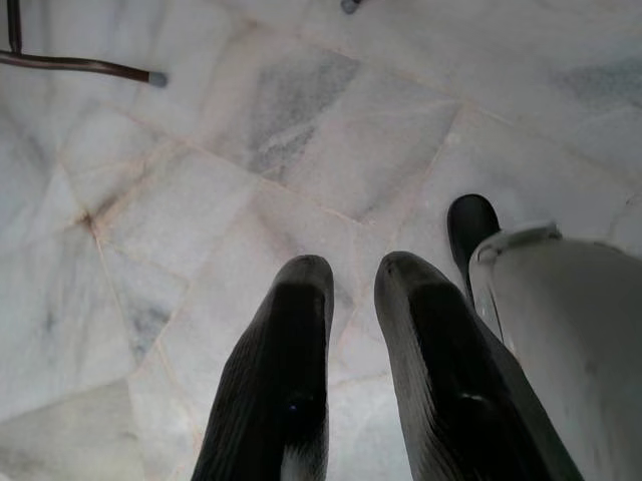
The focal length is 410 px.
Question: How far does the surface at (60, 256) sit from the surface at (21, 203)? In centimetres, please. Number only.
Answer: 16.0

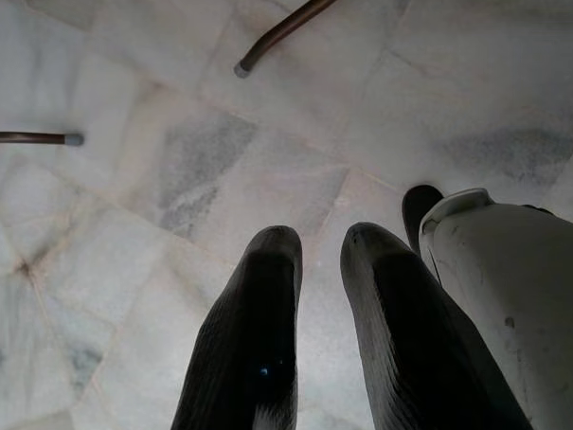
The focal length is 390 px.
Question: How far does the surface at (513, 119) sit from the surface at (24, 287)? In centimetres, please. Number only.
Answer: 103.2

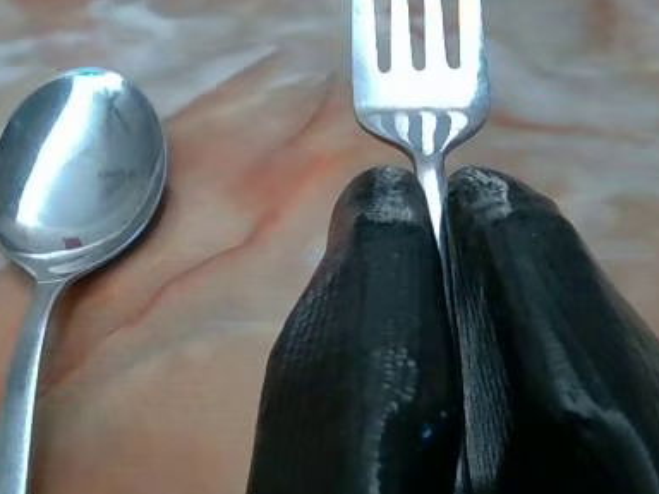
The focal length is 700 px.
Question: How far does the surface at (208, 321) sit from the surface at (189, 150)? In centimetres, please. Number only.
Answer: 6.7

